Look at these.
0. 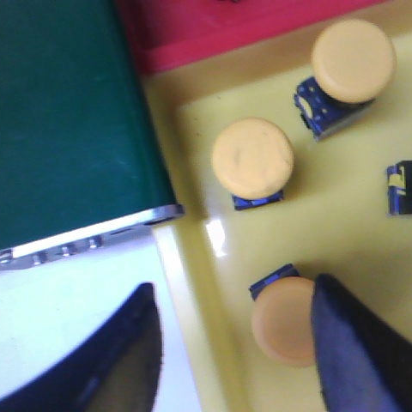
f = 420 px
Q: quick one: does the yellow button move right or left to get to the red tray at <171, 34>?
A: Left.
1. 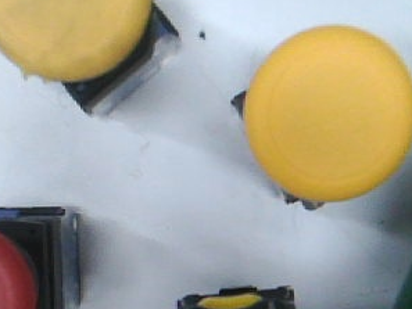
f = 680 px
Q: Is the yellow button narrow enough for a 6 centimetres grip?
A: Yes.
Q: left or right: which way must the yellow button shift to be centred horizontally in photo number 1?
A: Left.
